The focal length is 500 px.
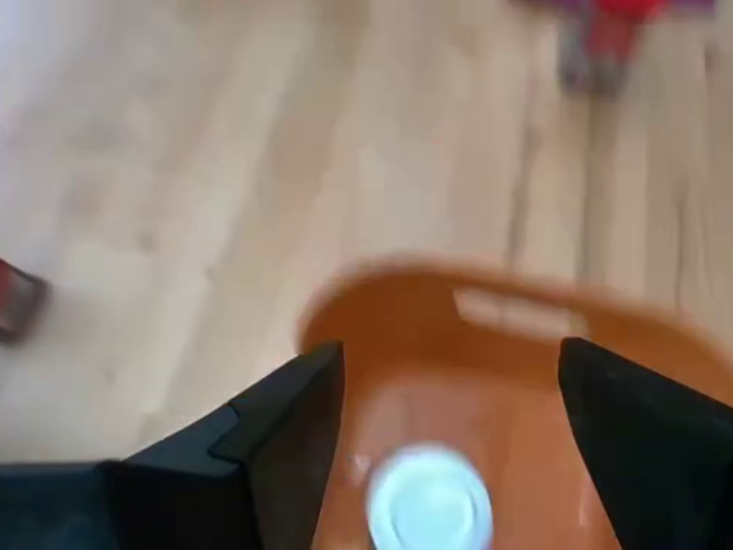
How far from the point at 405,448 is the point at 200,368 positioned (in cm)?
13.6

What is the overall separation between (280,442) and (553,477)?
0.871ft

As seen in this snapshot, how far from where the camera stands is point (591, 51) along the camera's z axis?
34.9 centimetres

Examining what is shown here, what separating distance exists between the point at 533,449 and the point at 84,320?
0.962 feet

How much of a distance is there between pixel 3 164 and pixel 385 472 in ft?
1.177

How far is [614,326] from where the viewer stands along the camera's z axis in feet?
0.696

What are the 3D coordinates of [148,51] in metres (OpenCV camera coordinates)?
(-0.176, -0.182, 0.413)

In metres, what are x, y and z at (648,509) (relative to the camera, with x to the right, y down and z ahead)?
(0.042, 0.035, 0.070)

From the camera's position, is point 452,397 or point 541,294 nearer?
point 541,294

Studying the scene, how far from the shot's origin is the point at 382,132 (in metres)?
0.383

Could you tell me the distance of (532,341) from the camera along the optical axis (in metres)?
0.252

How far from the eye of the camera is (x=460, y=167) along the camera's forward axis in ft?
1.215

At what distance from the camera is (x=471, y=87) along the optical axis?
0.399m

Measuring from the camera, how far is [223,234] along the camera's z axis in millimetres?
350

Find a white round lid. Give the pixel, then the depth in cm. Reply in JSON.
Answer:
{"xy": [428, 500], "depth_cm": 18.4}

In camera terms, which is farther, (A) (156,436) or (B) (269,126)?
(B) (269,126)

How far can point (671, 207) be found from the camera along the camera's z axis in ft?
1.170

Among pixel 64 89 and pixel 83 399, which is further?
pixel 64 89
